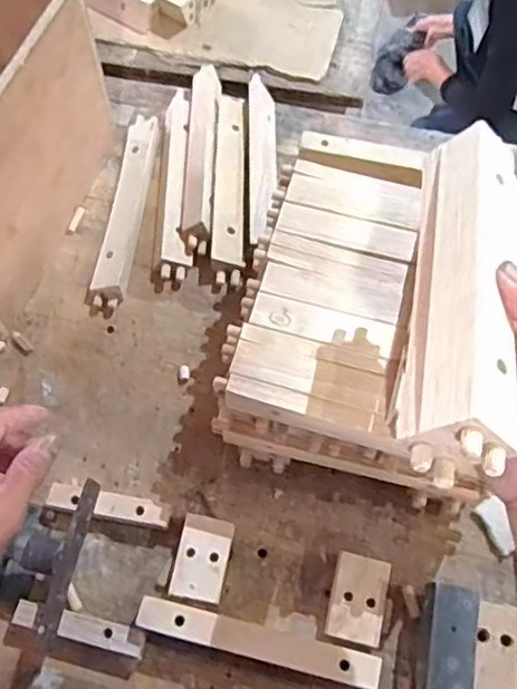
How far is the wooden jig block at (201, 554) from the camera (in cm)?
66.5
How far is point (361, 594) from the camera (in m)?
0.63
